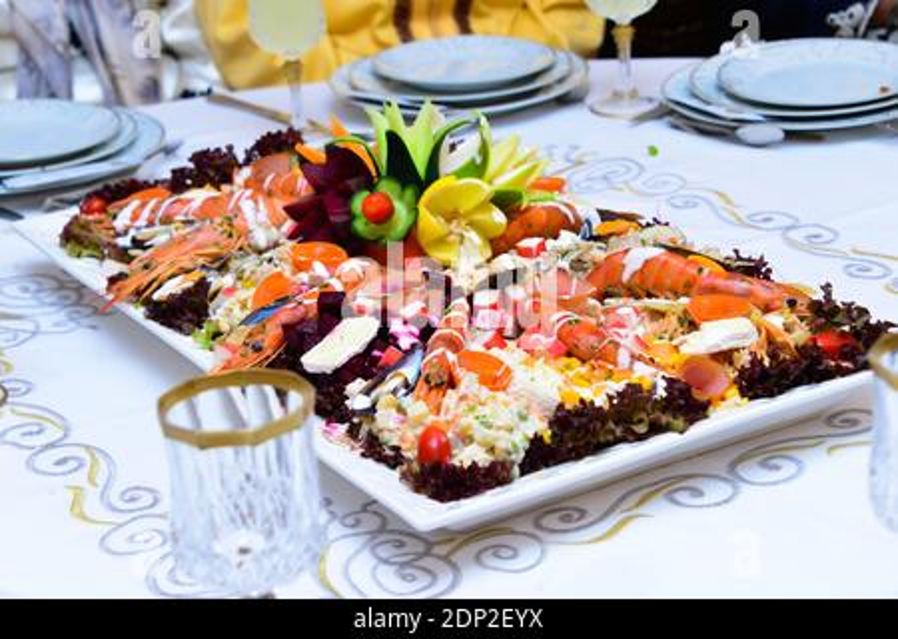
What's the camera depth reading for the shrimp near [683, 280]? 1.32 meters from the camera.
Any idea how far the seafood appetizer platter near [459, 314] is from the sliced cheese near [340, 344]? Approximately 0.08 meters.
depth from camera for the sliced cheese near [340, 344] Estimated at 1.29 meters.
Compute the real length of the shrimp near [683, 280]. Roughly 0.13 meters at its longest.
